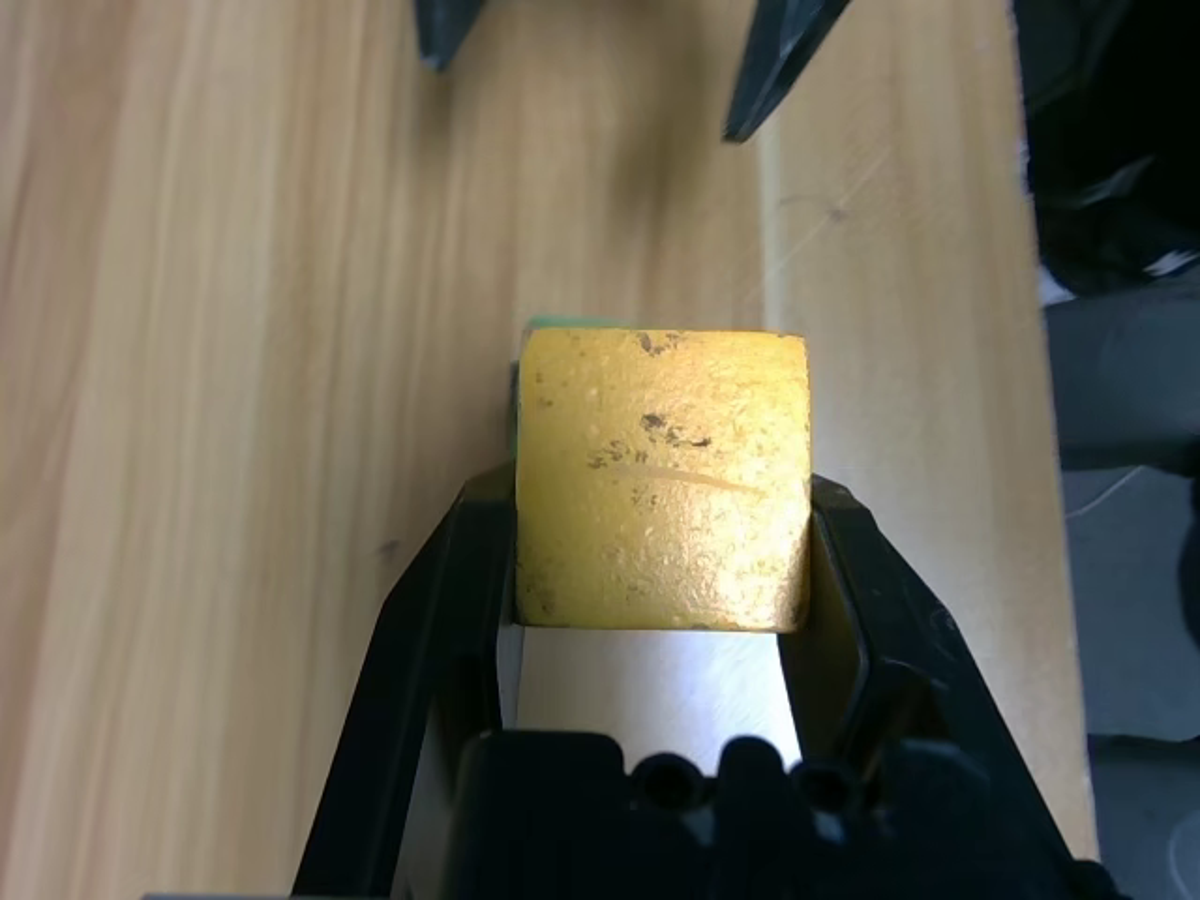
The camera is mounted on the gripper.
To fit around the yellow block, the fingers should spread 0.039 m.
